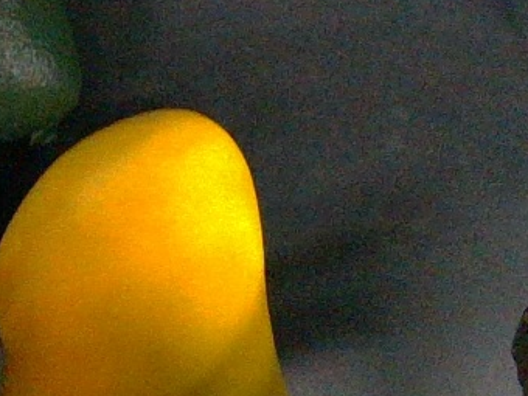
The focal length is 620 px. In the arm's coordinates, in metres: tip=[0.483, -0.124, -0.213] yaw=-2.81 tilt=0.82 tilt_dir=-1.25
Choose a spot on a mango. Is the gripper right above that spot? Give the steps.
Mango: at (146, 353)
Spot straight below the gripper: (242, 328)
Gap right in the picture ≈ -0.015 m
Gap up in the picture ≈ -0.004 m
Picture right, in the arm's axes = (cos(yaw), sin(yaw)) = (cos(-2.81), sin(-2.81)) = (-0.946, -0.326)
Picture up, in the arm's axes = (-sin(yaw), cos(yaw)) = (0.326, -0.946)
Move = gap right × picture right + gap up × picture up = -0.015 × (-0.946, -0.326) + (-0.004) × (0.326, -0.946) = (0.013, 0.009) m
Target = tip + move = (0.483, -0.124) + (0.013, 0.009) = (0.496, -0.115) m
Distance to move = √(0.013² + 0.009²) = 0.016 m
Lined up (within 0.02 m)? 0.016 < 0.02, so yes
